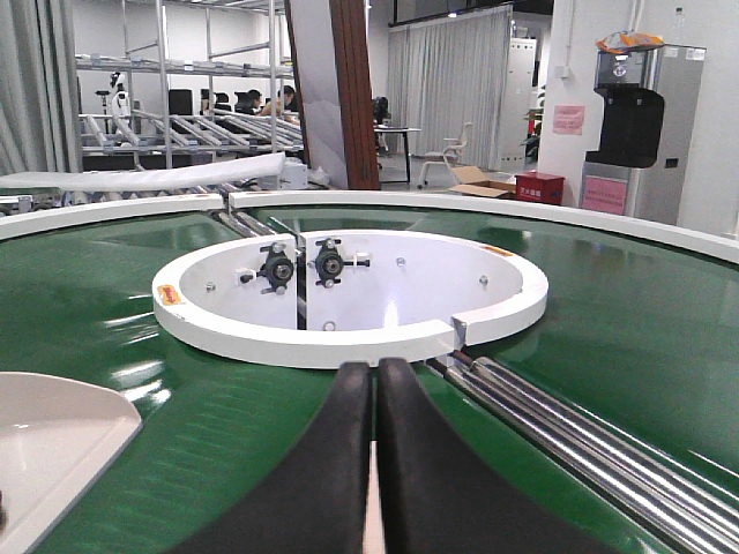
Prompt: How far away from the viewer does the surface at (527,236) sit? Give it in metres. A rough figure will do. Leave out the unit.
Response: 1.4

Prompt: What's the z-distance of the surface at (364,139) from the camera? Give it in metres. A rough figure will do. Leave out the unit.
Response: 2.2

Prompt: So how far is the surface at (689,418) from the surface at (527,236)? Give it in metres. A rough figure will do. Leave out the unit.
Response: 0.8

Prompt: Depth ordering question: the surface at (689,418) in front of the surface at (359,488) relative to the camera? (yes/no)
Response: No

Prompt: Can you tell me which is farther away, the surface at (232,219) or the surface at (706,55)?
Response: surface at (706,55)

Prompt: In the actual world, the surface at (679,344) is how far from the surface at (364,139)? Give it in metres. A rough figure will do. Leave out the unit.
Response: 1.5

Prompt: Estimate how far from the lens the surface at (679,344) is. Give it in metres. A rough figure will do. Leave out the unit.
Response: 0.8

Prompt: Tell me the distance between the surface at (359,488) and the surface at (706,55). Give it in metres. A rough figure will do. Leave out the unit.
Response: 3.9

